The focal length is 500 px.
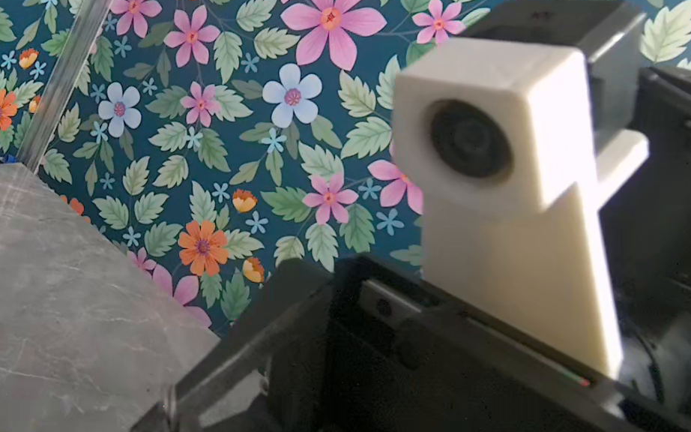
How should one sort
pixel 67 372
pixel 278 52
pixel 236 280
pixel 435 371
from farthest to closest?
pixel 236 280 → pixel 278 52 → pixel 67 372 → pixel 435 371

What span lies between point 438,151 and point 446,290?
53 millimetres

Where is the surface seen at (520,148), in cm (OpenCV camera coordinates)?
(3.4, -1.4, 12.2)

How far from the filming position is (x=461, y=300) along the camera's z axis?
0.559ft

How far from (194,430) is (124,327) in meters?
0.592

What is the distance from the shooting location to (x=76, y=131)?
812 millimetres

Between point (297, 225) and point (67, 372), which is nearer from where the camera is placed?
point (67, 372)

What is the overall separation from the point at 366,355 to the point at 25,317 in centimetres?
49.3

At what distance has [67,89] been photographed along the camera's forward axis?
0.792m

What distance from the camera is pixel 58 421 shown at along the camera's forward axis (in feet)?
1.446

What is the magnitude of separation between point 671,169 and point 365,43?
593 mm

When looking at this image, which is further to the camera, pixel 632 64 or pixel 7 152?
pixel 7 152

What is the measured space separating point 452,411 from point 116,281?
2.069 ft

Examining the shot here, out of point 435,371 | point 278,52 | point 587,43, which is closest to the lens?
point 587,43

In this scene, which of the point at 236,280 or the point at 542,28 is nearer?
the point at 542,28

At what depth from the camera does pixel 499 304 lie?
166 millimetres

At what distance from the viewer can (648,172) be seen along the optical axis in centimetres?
19.5

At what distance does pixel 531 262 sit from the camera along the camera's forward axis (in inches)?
5.93

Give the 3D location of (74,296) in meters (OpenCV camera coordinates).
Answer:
(-0.342, 0.102, 0.591)

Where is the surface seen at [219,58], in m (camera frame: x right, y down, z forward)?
(-0.195, -0.232, 0.767)

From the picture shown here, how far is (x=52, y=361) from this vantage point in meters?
0.489

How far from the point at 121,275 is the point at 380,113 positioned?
434mm

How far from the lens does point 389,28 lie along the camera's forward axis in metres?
0.732
